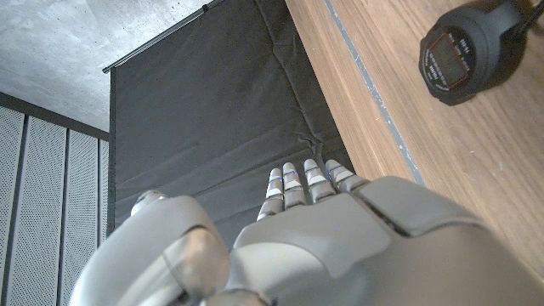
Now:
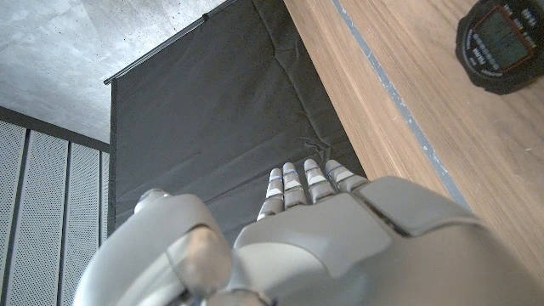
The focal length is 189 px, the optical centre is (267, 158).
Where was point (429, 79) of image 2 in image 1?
[403, 86]
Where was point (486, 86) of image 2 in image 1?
[439, 97]
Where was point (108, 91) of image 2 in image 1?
[106, 79]
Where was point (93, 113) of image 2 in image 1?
[91, 101]
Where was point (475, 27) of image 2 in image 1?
[430, 48]
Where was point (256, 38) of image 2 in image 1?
[255, 32]
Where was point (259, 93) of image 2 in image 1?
[256, 87]
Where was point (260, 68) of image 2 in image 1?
[258, 62]
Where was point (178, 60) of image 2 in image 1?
[178, 51]
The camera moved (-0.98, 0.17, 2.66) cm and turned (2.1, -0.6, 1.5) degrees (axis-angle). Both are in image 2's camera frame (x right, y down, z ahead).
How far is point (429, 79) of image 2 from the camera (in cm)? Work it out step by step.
Same point in image 1: (403, 86)
Lens distortion: small, but non-square pixels can throw off triangulation
Depth by eye ≈ 20.5 cm
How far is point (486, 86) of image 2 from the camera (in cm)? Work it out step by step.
Same point in image 1: (439, 97)
Lens distortion: small, but non-square pixels can throw off triangulation
Depth by eye ≈ 13.8 cm
